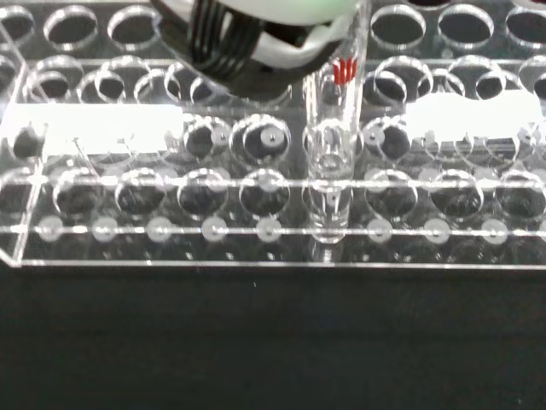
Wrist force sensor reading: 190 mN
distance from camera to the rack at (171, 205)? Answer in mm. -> 234
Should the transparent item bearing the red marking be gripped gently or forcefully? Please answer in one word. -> Gently
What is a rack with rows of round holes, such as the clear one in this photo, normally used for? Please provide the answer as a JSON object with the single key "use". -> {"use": "holding tubes upright"}
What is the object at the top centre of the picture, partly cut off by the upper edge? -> It appears to be part of the gripper, with white and black surfaces.
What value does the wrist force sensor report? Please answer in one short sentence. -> The wrist force sensor reports 190 mN.
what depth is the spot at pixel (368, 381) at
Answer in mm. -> 201
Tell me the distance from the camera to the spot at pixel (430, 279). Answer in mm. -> 219
